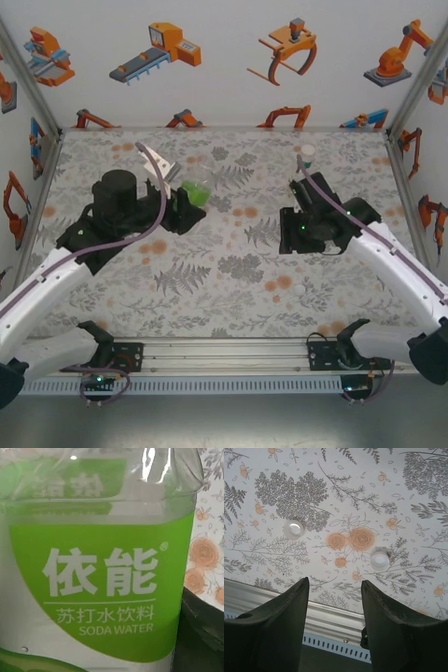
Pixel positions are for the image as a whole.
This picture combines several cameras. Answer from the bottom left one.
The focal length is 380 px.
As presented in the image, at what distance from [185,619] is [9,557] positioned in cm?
4.9

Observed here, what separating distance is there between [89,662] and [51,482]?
45 millimetres

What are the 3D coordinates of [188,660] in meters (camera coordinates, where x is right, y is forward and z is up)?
(0.019, 0.100, -0.026)

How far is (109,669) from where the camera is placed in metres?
0.097

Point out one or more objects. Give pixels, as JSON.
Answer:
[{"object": "green label band", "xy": [83, 548]}]

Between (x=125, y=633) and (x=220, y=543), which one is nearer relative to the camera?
(x=125, y=633)

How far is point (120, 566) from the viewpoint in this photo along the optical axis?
0.085 meters

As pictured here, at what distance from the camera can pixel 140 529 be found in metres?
0.082

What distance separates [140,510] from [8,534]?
0.029 m

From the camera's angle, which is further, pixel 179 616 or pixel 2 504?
pixel 179 616

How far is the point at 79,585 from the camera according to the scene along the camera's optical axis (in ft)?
0.281

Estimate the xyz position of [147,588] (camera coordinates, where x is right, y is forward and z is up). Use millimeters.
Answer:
(8, 89, -6)

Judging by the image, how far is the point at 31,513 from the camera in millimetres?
79

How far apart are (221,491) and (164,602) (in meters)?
0.455

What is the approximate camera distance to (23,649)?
0.094m

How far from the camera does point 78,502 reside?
0.079 meters

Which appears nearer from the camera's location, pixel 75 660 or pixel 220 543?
pixel 75 660

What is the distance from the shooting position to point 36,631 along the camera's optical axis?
0.091m
